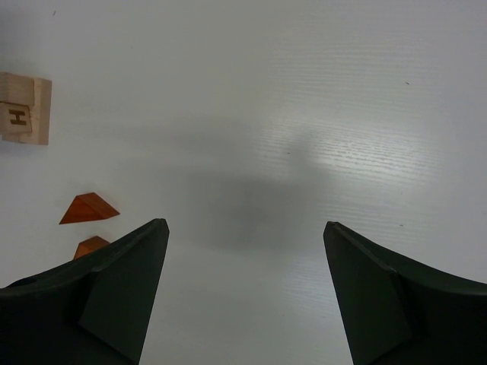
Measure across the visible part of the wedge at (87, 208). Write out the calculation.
True size ≈ 3.2 cm
Edge pixels: (86, 193), (89, 221)
Size in pixels = sqrt((89 - 86)^2 + (221 - 193)^2) = 28 px
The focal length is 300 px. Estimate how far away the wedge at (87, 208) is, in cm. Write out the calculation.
Distance from the camera = focal length * true size / size in pixels = 300 * 3.2 / 28 = 34.3 cm
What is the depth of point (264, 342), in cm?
33.2
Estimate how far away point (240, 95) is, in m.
0.31
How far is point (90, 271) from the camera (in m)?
0.08
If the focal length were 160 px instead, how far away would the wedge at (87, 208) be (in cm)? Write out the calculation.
Distance from the camera = focal length * true size / size in pixels = 160 * 3.2 / 28 = 18.3 cm
